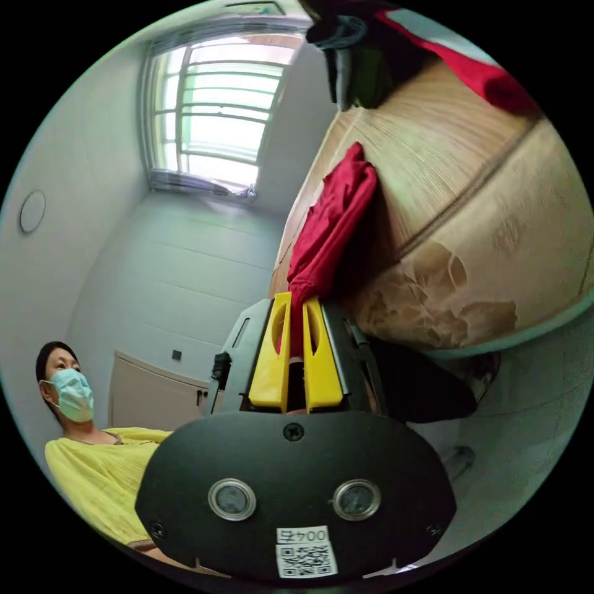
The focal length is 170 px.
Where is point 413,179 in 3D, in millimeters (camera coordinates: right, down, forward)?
(205, -221, 223)

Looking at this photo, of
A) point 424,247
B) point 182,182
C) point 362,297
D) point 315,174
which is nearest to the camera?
point 424,247

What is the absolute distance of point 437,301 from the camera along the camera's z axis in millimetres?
173

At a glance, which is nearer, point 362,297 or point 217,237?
point 362,297

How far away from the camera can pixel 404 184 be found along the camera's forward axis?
0.25m

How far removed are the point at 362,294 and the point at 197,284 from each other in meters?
2.50

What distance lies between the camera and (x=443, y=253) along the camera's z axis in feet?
0.54

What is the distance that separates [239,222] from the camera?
9.136 ft

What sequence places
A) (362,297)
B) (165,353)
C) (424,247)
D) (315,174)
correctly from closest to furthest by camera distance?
(424,247), (362,297), (315,174), (165,353)

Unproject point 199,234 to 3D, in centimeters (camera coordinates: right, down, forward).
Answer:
(-166.4, -113.5, 247.4)

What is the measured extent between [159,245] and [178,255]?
0.45m

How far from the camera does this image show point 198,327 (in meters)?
2.06

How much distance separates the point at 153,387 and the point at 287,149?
3737 mm

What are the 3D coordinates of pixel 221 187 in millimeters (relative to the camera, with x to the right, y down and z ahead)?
(-1433, -2104, 2569)

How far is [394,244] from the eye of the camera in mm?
255

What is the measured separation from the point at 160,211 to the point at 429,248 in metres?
3.89

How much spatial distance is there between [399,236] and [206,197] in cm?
375.4

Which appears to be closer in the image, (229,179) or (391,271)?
(391,271)

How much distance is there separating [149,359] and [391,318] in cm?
267.1

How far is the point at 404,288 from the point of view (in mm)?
224

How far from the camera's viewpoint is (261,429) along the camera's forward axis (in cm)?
4.6

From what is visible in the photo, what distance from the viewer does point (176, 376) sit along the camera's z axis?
1752 millimetres

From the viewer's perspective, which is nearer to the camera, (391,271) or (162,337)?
(391,271)
